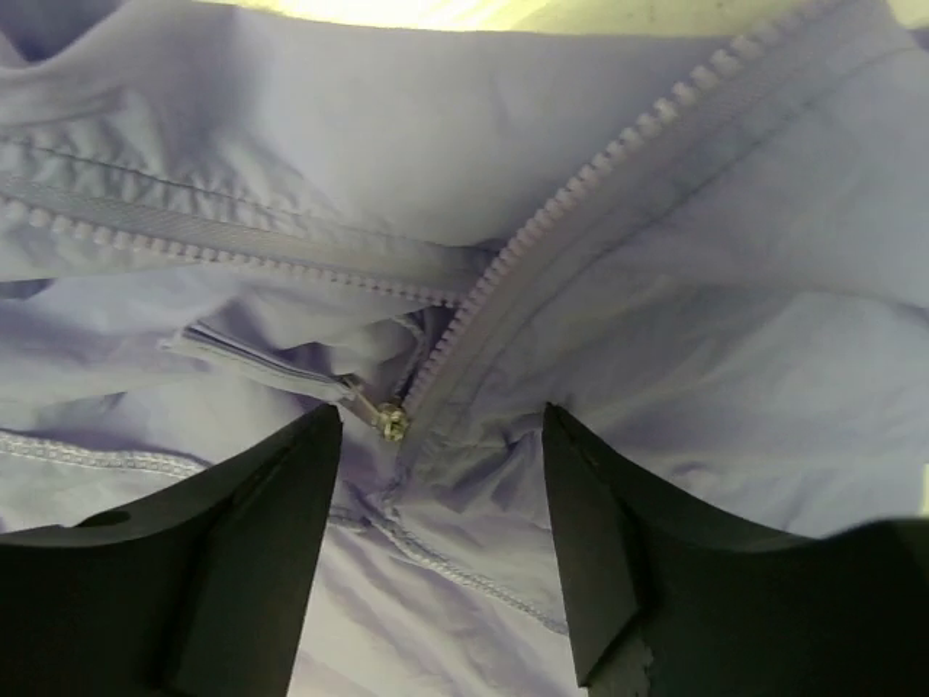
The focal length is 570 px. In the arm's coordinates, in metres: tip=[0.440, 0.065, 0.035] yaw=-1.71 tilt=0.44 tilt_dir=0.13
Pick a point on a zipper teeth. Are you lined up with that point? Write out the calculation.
Zipper teeth: pixel (772, 32)
Going straight down, the gripper lands at: (447, 399)
Offset right in the image ≈ 0.065 m
Offset up in the image ≈ 0.090 m
Image right, in the arm's axes = (cos(yaw), sin(yaw)) = (cos(-1.71), sin(-1.71)) = (-0.139, -0.990)
Image up, in the arm's axes = (-sin(yaw), cos(yaw)) = (0.990, -0.139)
Move = offset right × image right + offset up × image up = 0.065 × (-0.139, -0.990) + 0.090 × (0.990, -0.139) = (0.080, -0.077) m
Target = tip + move = (0.440, 0.065) + (0.080, -0.077) = (0.520, -0.012) m
Length of the move = √(0.080² + (-0.077)²) = 0.111 m
Lined up (within 0.02 m)? 0.111 ≥ 0.02, so no
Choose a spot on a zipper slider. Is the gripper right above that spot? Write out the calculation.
Zipper slider: pixel (388, 420)
Going straight down, the gripper lands at: (447, 399)
Offset right in the image ≈ -0.017 m
Offset up in the image ≈ -0.007 m
Image right, in the arm's axes = (cos(yaw), sin(yaw)) = (cos(-1.71), sin(-1.71)) = (-0.139, -0.990)
Image up, in the arm's axes = (-sin(yaw), cos(yaw)) = (0.990, -0.139)
Move = offset right × image right + offset up × image up = -0.017 × (-0.139, -0.990) + (-0.007) × (0.990, -0.139) = (-0.005, 0.018) m
Target = tip + move = (0.440, 0.065) + (-0.005, 0.018) = (0.435, 0.083) m
Length of the move = √((-0.005)² + 0.018²) = 0.019 m
Lined up (within 0.02 m)? 0.019 < 0.02, so yes
